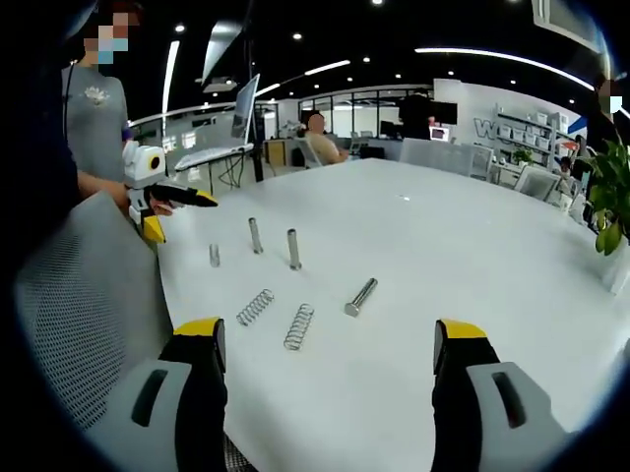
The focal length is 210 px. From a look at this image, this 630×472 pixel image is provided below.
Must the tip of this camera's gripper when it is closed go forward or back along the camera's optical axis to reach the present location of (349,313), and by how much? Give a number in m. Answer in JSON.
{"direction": "forward", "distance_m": 0.076}

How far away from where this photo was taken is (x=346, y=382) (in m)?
0.135

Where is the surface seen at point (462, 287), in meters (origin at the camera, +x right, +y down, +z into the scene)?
(0.175, 0.072, 0.213)

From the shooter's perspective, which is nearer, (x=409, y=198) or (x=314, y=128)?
(x=409, y=198)

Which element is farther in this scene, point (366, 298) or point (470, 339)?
point (366, 298)

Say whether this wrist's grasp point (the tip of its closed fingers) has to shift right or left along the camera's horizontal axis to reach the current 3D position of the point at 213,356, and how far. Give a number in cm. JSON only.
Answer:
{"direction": "left", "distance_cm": 5.2}

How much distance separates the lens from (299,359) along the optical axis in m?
0.157

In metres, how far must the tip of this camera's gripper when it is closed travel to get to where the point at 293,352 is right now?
0.068

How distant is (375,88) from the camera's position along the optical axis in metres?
4.458

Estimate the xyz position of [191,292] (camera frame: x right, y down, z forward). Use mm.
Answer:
(-177, 83, 231)

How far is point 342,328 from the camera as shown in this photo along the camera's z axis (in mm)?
186

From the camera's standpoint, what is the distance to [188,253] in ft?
1.053

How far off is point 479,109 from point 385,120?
257.1 centimetres

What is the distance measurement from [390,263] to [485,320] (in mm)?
153

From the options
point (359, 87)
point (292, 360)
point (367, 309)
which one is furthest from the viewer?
point (359, 87)

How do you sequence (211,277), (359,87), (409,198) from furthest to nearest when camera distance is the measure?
(359,87) → (409,198) → (211,277)

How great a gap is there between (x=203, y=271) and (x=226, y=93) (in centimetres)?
578.9

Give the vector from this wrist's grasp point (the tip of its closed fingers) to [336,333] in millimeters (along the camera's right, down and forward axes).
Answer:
(8, 36, 55)

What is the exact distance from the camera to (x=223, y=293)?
23.3 centimetres

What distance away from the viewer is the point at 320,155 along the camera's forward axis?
7.105ft

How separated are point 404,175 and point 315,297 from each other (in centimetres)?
68.2

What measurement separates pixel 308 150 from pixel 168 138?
448.8 centimetres

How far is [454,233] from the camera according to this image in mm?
333

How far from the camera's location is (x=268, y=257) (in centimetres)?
30.4

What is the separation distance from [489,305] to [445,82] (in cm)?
573.1

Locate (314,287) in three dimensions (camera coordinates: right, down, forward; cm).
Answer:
(-1.0, 6.8, 24.2)

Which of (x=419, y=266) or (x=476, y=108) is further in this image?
(x=476, y=108)
